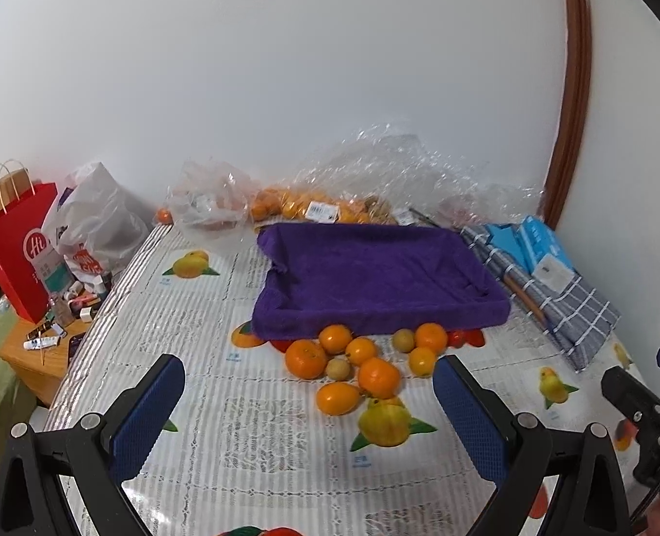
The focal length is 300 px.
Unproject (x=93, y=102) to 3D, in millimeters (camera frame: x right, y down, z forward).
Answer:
(-525, -383, 434)

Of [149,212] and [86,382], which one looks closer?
[86,382]

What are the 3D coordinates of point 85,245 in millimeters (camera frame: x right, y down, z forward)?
(-493, -47, 452)

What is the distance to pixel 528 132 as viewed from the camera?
584 millimetres

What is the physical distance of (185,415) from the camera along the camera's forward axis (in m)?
0.234

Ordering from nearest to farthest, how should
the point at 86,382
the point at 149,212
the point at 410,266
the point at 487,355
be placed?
the point at 86,382 < the point at 487,355 < the point at 410,266 < the point at 149,212

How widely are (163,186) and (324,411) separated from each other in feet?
1.959

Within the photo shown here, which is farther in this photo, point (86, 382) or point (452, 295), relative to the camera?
point (452, 295)

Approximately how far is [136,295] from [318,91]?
0.493 meters

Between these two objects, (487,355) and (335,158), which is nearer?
(487,355)

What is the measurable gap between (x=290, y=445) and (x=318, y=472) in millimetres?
35

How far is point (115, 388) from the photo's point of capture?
0.773 feet

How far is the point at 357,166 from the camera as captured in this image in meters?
0.591

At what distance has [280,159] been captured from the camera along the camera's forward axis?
591 millimetres

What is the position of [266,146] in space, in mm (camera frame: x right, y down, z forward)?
(-128, -253, 572)

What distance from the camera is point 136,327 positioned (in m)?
0.309

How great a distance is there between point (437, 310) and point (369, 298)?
95 mm

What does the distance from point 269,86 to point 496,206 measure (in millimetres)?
565

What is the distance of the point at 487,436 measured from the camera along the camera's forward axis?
68 mm

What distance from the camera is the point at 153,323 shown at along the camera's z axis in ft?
1.051

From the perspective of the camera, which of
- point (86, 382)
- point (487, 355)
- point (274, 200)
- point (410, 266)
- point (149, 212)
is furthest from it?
point (149, 212)

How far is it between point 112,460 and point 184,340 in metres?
0.286

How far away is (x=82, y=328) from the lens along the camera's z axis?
471 millimetres
